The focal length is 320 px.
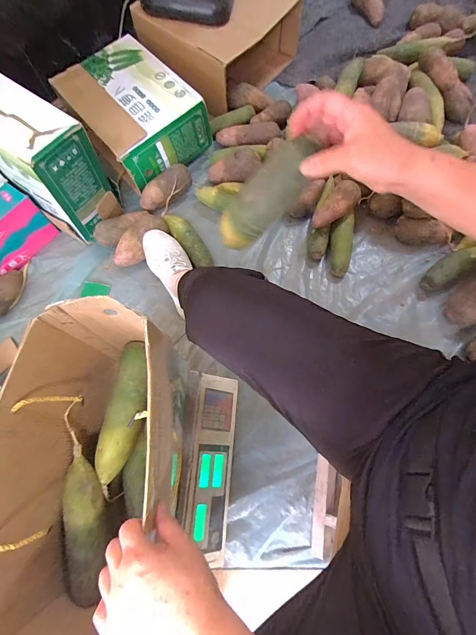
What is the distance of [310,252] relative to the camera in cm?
81.8

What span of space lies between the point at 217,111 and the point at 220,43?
0.214 meters

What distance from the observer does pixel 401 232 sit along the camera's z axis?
2.713 feet

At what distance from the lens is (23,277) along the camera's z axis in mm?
788

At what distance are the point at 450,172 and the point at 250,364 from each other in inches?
11.19

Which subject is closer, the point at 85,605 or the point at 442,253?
the point at 85,605

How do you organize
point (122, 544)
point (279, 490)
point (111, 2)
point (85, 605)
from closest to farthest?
point (122, 544) < point (85, 605) < point (279, 490) < point (111, 2)

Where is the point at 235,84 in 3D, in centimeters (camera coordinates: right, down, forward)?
(-0.8, -66.5, 92.6)

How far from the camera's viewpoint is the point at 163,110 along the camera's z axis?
0.798 meters

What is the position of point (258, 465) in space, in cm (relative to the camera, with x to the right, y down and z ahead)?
(4.3, 30.5, 67.1)

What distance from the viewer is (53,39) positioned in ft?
3.135

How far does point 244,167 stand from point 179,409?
0.640 m

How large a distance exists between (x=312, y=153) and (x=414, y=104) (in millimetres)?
687

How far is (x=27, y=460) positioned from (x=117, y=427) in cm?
12.5

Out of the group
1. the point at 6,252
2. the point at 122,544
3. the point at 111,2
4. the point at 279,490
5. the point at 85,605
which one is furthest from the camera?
the point at 111,2

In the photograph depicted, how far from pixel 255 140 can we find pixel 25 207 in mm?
627

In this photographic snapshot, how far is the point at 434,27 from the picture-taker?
106.9cm

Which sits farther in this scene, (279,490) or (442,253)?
(442,253)

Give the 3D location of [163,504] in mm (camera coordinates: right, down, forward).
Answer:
(-81, 204, 355)

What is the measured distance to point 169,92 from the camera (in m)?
0.826

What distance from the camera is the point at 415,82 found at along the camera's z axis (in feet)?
3.005

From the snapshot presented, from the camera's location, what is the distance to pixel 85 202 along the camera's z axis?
762 mm

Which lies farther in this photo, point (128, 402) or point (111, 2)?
point (111, 2)
